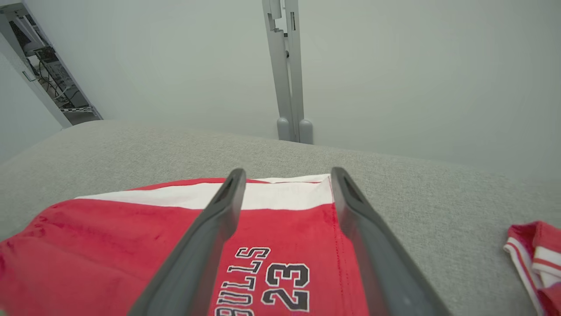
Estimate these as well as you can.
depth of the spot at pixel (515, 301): 5.7 inches.
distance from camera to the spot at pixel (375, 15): 16.2 inches.
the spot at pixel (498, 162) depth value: 19.6 inches.
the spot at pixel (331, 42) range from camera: 18.6 inches.
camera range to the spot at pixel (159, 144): 14.4 inches.
